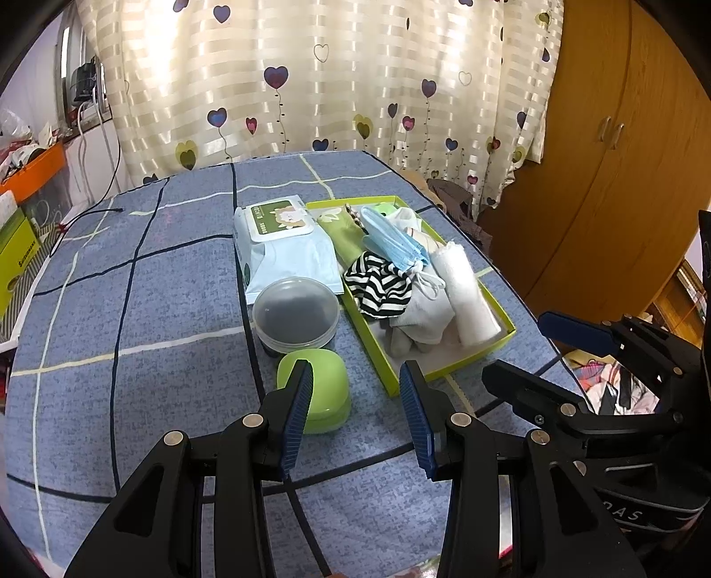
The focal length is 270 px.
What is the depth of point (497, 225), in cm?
101.4
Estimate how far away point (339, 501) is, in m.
0.165
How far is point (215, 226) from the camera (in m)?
0.366
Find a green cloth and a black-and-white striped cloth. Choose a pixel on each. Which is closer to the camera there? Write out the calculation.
Green cloth: pixel (346, 235), depth ≈ 33.0 cm
Black-and-white striped cloth: pixel (381, 290), depth ≈ 24.2 cm
Depths: 24.2 < 33.0
Closer: black-and-white striped cloth
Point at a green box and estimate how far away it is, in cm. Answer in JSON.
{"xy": [381, 360], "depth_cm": 22.7}
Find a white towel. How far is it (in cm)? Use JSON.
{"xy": [477, 323], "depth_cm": 24.3}
